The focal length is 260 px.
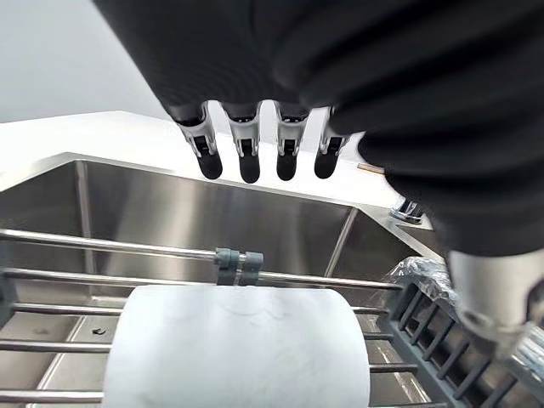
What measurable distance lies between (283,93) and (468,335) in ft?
0.334

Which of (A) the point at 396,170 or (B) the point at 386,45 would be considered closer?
(B) the point at 386,45

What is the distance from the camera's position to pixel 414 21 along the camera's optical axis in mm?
46

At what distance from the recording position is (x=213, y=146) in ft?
0.506

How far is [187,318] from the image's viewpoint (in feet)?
0.258

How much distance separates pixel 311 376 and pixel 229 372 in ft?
0.083

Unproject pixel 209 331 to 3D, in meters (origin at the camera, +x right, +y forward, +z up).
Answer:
(-0.021, 0.077, -0.037)

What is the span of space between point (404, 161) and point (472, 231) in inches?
1.03

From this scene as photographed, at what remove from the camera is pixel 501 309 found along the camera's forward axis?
7.6 cm

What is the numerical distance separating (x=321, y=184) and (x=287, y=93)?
55.8 cm

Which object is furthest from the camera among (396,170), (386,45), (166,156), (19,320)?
(166,156)

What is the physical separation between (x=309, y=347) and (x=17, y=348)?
0.098m

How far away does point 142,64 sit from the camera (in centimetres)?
7.1

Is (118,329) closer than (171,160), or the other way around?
(118,329)

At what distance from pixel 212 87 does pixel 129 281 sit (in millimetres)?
86

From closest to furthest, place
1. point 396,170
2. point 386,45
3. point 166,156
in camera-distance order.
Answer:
point 386,45, point 396,170, point 166,156

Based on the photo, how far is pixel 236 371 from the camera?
76mm

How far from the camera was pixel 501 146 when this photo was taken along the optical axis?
53mm

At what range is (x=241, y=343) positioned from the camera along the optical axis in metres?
0.077

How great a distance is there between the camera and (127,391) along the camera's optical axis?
0.067m

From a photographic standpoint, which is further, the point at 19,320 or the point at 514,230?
the point at 19,320

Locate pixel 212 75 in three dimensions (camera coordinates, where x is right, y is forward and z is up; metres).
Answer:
(-0.019, 0.072, 0.037)

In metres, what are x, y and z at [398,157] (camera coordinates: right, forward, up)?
(0.031, 0.067, 0.013)
